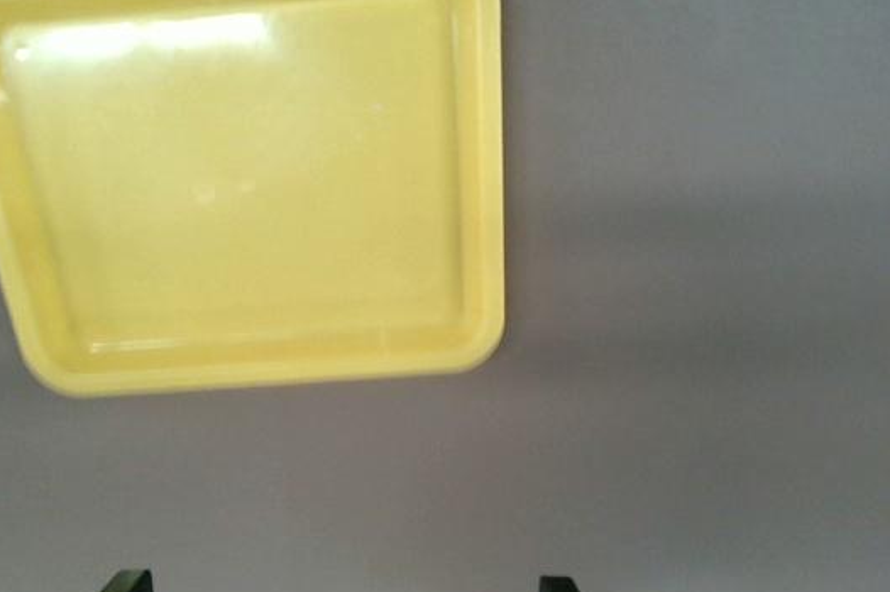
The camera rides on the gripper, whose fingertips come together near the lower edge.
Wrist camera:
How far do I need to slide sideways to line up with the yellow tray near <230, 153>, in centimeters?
left: 9.6 cm

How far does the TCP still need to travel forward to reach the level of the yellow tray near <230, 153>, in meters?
0.292 m

